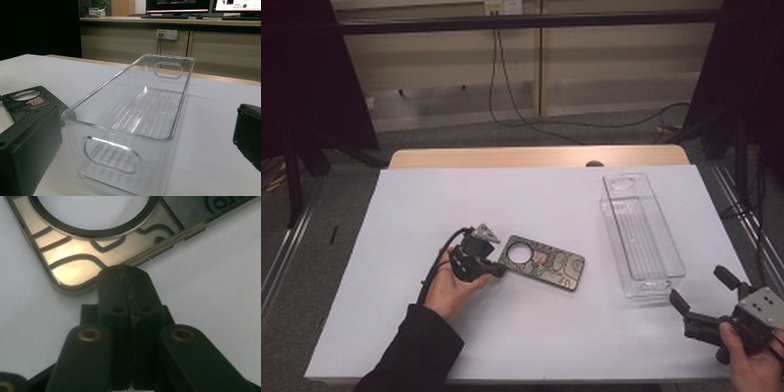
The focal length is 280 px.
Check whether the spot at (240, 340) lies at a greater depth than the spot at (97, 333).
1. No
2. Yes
2

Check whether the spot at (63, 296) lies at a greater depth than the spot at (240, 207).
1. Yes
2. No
2

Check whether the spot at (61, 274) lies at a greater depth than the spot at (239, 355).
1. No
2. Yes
1

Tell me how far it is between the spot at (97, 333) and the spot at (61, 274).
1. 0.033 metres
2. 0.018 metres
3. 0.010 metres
1

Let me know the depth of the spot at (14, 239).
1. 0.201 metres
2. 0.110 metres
2

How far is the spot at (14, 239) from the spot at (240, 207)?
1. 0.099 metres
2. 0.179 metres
1

